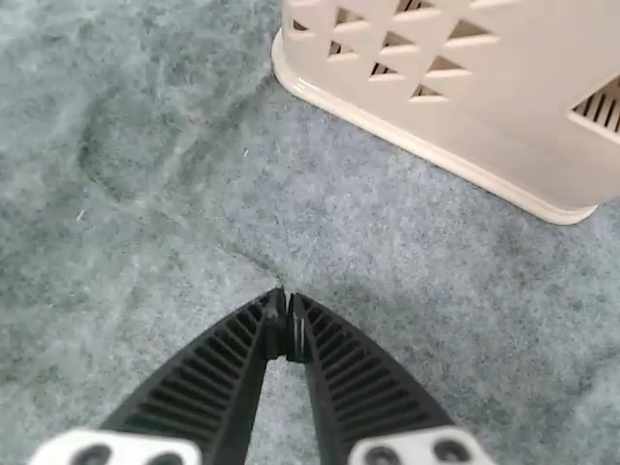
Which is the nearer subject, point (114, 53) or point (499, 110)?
point (499, 110)

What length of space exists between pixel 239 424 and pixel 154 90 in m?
0.128

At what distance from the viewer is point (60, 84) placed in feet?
0.540

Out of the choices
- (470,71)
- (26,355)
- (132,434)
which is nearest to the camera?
(132,434)

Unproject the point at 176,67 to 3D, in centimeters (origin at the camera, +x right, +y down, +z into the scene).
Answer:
(-5.0, -6.2, 17.0)

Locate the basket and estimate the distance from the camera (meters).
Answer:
(465,108), 0.135 meters

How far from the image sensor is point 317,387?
0.302ft

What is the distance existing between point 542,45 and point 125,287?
0.462 feet

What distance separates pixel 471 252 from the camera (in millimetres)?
165

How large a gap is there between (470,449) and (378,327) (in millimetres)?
83

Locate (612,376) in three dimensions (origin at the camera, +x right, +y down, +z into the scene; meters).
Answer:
(0.112, 0.054, 0.160)

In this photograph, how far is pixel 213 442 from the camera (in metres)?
0.078

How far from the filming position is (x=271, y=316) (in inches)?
4.57

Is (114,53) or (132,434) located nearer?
(132,434)

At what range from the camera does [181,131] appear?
0.165 meters

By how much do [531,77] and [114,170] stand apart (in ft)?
0.446

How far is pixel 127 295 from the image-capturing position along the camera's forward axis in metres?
0.151

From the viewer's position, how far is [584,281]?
6.55 inches
